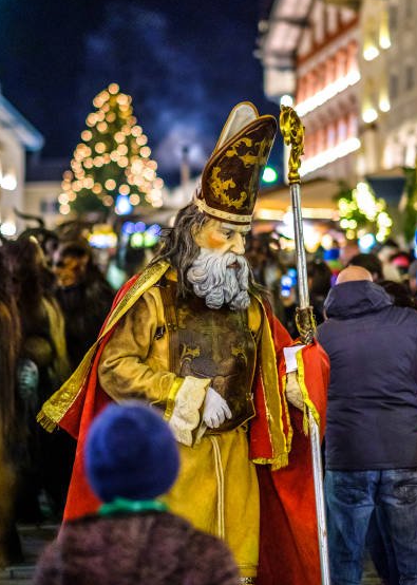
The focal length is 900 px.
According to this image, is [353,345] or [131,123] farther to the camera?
[131,123]

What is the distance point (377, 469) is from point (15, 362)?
212 centimetres

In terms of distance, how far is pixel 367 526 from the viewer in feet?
16.7

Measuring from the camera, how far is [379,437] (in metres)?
4.92

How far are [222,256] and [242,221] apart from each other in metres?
0.21

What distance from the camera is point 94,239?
2161 centimetres

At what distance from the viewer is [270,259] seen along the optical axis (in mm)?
8796

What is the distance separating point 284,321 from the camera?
837 cm

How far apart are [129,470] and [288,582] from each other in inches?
104

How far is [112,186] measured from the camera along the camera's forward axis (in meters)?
55.9

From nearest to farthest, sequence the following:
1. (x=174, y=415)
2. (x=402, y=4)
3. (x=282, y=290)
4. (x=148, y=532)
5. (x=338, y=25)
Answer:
(x=148, y=532) → (x=174, y=415) → (x=282, y=290) → (x=402, y=4) → (x=338, y=25)

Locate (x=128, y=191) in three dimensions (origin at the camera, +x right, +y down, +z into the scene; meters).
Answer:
(-5.00, -6.28, 56.31)

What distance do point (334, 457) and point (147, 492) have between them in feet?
9.93

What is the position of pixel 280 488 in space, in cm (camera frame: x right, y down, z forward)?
(36, 98, 455)

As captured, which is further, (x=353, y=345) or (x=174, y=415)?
(x=353, y=345)

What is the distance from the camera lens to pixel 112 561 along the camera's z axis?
2.11 meters

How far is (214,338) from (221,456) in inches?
22.0

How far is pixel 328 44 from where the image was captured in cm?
4602

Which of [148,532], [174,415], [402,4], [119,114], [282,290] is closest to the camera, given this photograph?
[148,532]

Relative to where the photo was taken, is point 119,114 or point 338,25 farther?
point 119,114

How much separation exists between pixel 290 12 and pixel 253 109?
48806mm

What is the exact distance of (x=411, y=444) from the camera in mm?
4936

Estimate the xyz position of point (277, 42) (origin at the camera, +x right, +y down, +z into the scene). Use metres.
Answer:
(4.05, -14.75, 53.31)
